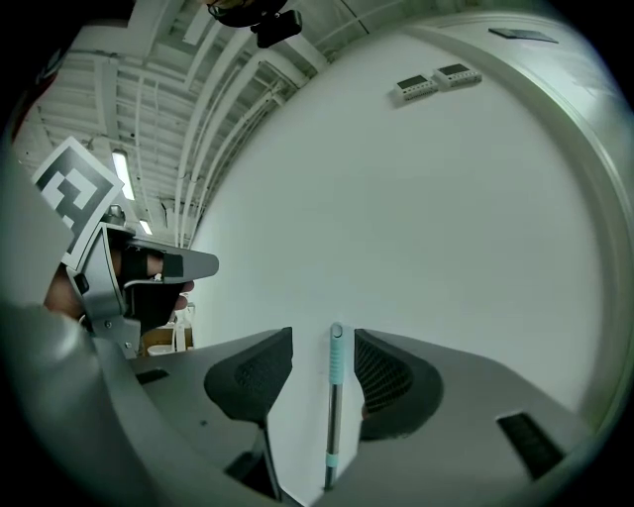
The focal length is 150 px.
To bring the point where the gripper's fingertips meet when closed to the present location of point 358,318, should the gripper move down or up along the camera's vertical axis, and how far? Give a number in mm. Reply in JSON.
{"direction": "down", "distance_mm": 46}

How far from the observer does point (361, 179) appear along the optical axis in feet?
0.851

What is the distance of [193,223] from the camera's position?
2747 mm

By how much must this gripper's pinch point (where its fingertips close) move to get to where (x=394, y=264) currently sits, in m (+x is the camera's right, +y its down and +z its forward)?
(0.112, -0.038, 0.091)

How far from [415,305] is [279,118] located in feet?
3.645

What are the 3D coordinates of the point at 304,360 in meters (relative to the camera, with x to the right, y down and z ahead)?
(-0.031, 0.214, 0.261)

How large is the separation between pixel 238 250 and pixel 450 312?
69.5 cm

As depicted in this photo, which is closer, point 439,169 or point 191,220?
point 439,169

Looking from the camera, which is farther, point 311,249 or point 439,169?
point 311,249

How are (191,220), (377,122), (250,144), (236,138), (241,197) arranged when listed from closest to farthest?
1. (377,122)
2. (241,197)
3. (250,144)
4. (236,138)
5. (191,220)

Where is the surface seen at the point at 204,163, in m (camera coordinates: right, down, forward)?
(-1.559, -1.222, 1.544)

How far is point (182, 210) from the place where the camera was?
2.181 metres

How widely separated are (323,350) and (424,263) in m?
0.217

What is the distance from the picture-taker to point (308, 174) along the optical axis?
37.0 centimetres

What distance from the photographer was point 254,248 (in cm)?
48.8

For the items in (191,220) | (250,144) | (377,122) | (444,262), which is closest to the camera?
(444,262)

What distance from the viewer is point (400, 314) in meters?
0.179

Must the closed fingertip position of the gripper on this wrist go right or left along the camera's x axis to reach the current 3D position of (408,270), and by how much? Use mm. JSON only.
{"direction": "right", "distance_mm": 127}

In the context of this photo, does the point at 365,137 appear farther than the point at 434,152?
Yes

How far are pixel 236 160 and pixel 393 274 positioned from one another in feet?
5.595

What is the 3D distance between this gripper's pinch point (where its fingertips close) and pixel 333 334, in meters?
0.149

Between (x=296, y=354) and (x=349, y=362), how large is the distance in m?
0.124

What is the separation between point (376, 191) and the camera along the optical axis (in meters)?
0.235

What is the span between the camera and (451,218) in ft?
0.516

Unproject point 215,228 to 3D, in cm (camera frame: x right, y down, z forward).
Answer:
(-88.8, -22.0, 111.2)

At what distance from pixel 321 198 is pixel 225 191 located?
1312mm

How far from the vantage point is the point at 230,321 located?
1.798 feet
